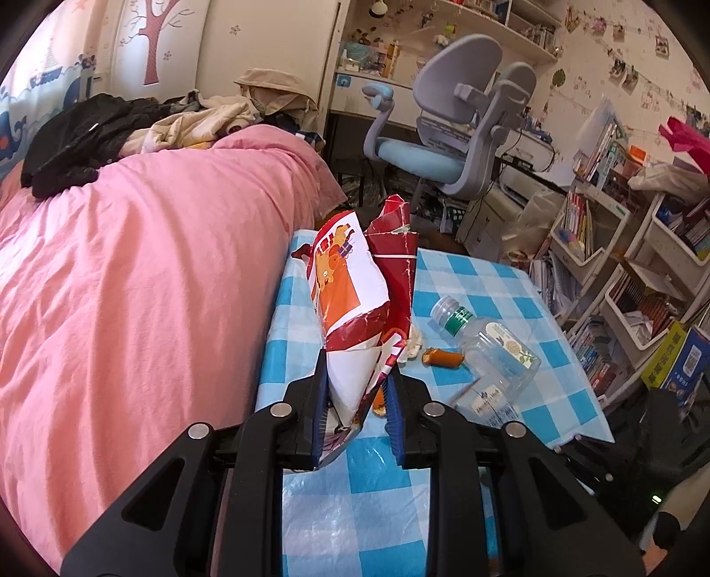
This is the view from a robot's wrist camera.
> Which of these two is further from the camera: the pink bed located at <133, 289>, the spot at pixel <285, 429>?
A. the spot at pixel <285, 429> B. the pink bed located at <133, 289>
B. the pink bed located at <133, 289>
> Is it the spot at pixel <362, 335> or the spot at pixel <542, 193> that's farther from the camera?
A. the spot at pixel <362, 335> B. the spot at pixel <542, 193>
B. the spot at pixel <542, 193>
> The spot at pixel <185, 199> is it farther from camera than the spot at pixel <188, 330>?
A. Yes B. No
A. Yes
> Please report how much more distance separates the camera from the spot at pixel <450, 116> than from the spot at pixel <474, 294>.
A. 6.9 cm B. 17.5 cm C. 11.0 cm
B. 17.5 cm
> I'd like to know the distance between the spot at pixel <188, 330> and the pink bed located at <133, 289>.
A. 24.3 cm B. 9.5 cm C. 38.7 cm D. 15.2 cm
B. 9.5 cm
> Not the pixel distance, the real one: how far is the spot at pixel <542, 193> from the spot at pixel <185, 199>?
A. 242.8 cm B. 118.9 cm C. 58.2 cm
B. 118.9 cm
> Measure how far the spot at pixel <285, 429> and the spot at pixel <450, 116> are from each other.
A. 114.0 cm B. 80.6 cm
B. 80.6 cm
